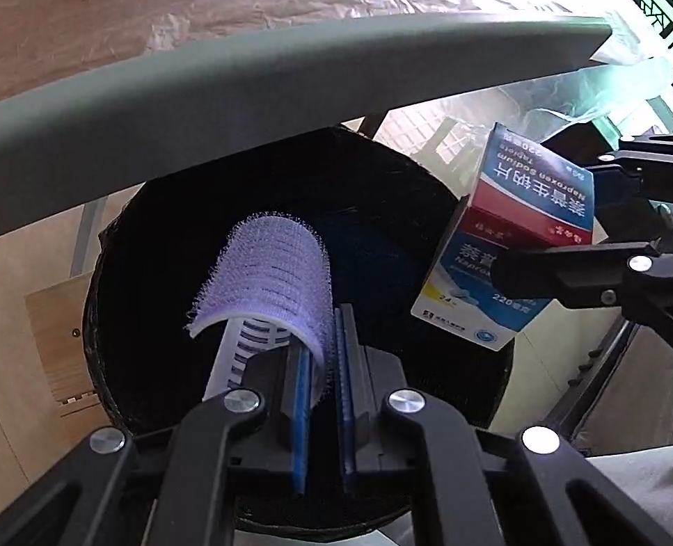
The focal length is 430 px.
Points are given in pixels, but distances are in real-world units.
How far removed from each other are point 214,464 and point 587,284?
0.362 feet

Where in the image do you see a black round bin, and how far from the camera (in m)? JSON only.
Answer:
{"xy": [437, 196], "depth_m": 0.254}

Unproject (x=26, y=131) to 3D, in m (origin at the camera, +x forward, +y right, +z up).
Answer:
(0.068, -0.064, 0.027)

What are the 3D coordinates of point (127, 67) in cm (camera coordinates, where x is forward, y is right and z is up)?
(7.6, -4.5, 4.3)

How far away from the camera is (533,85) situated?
1.357ft

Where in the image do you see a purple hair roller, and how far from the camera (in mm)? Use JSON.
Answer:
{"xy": [270, 286], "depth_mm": 112}

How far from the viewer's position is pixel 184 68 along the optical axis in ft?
0.265

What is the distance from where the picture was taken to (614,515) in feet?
0.164

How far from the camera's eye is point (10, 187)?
75 mm

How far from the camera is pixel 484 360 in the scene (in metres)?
0.235

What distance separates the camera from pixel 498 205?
0.398ft

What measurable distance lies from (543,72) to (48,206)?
0.206 meters

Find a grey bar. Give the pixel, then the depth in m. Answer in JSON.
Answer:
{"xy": [255, 91], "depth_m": 0.095}

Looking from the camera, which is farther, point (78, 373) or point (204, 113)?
point (78, 373)

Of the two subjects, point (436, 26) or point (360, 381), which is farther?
point (436, 26)

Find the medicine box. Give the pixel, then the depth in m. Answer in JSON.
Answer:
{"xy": [521, 244], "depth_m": 0.124}

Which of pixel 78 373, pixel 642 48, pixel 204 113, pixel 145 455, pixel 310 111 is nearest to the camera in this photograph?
pixel 145 455

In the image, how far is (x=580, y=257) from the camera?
0.115 metres

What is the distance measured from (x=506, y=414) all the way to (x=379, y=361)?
983mm

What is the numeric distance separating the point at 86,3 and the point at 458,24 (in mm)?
121

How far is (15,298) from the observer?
0.741 metres
